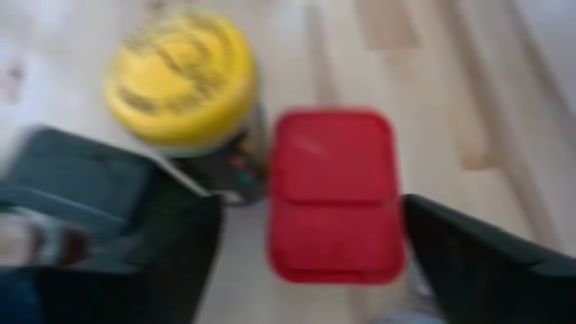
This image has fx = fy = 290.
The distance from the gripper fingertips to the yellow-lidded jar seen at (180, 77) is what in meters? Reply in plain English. The yellow-lidded jar seen at (180, 77) is located 0.065 m from the end effector's fingertips.
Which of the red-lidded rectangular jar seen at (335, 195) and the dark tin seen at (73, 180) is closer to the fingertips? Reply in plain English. Of the dark tin seen at (73, 180) and the red-lidded rectangular jar seen at (335, 195), the one the claw is nearest to is the red-lidded rectangular jar.
